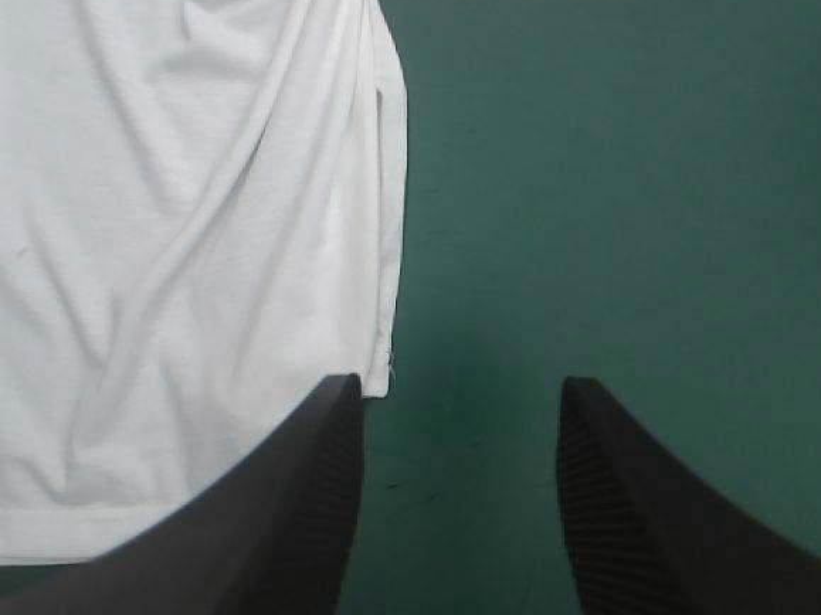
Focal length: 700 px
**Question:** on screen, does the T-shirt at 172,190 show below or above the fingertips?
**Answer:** The T-shirt at 172,190 appears above the fingertips in the 2D image.

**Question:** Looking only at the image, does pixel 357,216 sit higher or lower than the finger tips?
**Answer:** In the image, pixel 357,216 appears higher than the finger tips.

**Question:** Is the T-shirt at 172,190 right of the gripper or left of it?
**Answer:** Looks like left.

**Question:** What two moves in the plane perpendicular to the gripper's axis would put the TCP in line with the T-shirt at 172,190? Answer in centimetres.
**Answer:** Move the gripper 14.1 centimetres left and 2.6 centimetres down.

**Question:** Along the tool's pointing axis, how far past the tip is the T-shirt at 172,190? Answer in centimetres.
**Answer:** 23.3 centimetres forward.

